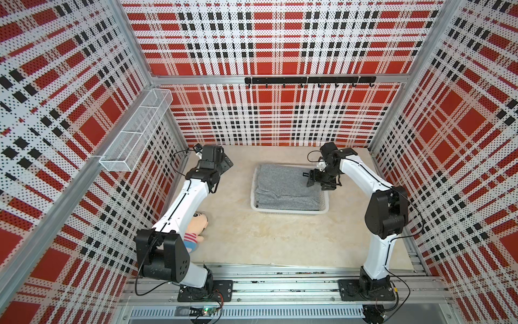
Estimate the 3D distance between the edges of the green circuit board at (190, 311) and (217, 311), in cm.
12.1
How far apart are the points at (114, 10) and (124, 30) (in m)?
0.062
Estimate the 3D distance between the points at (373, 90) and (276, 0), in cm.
60.7
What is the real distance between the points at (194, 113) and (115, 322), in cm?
94.0
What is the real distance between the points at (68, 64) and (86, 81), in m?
0.058
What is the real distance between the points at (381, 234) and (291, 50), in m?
0.770
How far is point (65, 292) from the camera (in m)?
0.544
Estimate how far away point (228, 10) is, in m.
0.728
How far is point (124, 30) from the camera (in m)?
0.746
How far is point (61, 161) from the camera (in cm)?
53.6
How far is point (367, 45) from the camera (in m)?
0.823
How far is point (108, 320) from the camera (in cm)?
68.9
